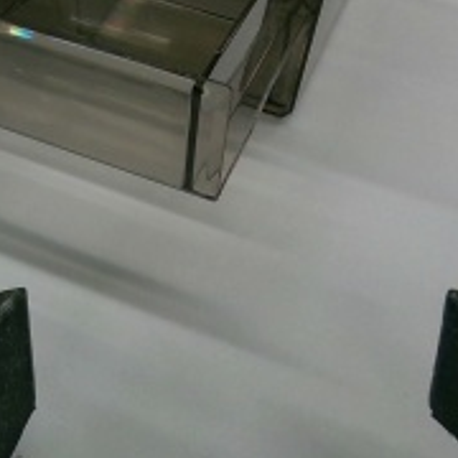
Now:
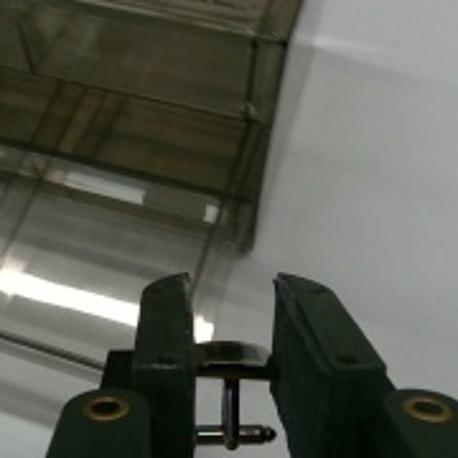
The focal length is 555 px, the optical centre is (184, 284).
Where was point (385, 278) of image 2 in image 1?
[448, 164]
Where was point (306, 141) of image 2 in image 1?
[353, 40]
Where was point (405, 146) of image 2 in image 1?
out of view
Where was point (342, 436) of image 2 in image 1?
on the gripper
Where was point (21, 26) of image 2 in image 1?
out of view
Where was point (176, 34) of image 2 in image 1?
out of view
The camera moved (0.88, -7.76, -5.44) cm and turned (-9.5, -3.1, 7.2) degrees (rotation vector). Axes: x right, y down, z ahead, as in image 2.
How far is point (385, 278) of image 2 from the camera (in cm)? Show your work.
In image 1: (448, 164)
Lens distortion: small
With the camera's turn undone = (448, 164) rotated by (9.5, 3.1, -7.2) degrees = (478, 20)
Shift in y = 20 - 278 = -258 px
Pixels from centre = 20 - 284 = -264 px
Depth = (focal length * move down - pixels from centre * move ahead) / shift = (555 * (-7.76) - (-264) * (-5.44)) / (-258) = (-4306.8 - 1436.16) / (-258) = -5742.96 / (-258) = 22.3 cm
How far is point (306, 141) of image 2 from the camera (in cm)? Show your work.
In image 1: (353, 40)
Lens distortion: small
With the camera's turn undone = (353, 40) rotated by (9.5, 3.1, -7.2) degrees = (363, -110)
Shift in y = -110 - 141 = -251 px
Pixels from centre = -110 - 284 = -394 px
Depth = (focal length * move down - pixels from centre * move ahead) / shift = (555 * (-7.76) - (-394) * (-5.44)) / (-251) = (-4306.8 - 2143.36) / (-251) = -6450.16 / (-251) = 25.7 cm
